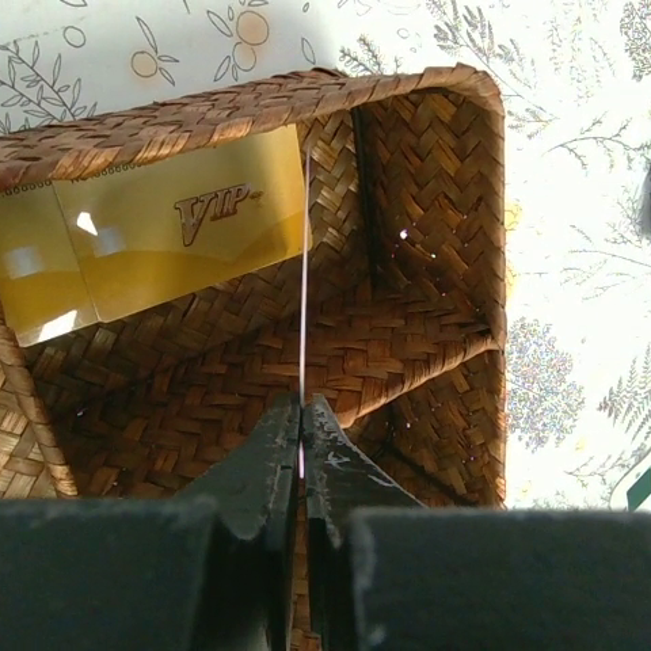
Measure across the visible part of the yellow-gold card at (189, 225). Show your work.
True size: about 8.2 cm
Edges: (76, 253), (303, 198)
Size in pixels = sqrt((303 - 76)^2 + (253 - 198)^2) = 234 px
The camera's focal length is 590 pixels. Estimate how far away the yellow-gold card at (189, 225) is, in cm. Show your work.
Distance from the camera = focal length * true size / size in pixels = 590 * 8.2 / 234 = 20.7 cm
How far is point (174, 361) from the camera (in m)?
0.228
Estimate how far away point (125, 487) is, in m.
0.168
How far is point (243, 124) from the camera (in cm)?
13.4
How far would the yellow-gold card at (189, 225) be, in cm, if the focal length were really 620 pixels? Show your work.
Distance from the camera = focal length * true size / size in pixels = 620 * 8.2 / 234 = 21.7 cm
